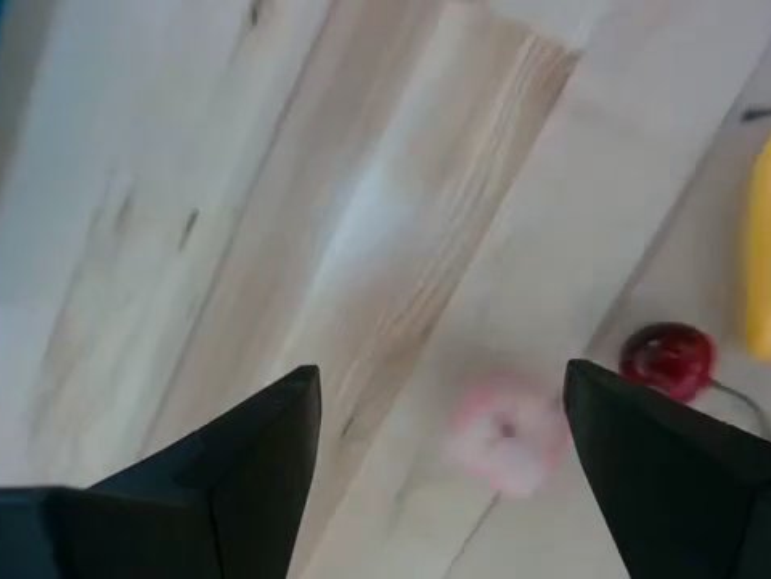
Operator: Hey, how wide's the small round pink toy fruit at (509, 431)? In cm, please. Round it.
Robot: 4 cm
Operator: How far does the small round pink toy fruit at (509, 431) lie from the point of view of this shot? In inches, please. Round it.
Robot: 7 in
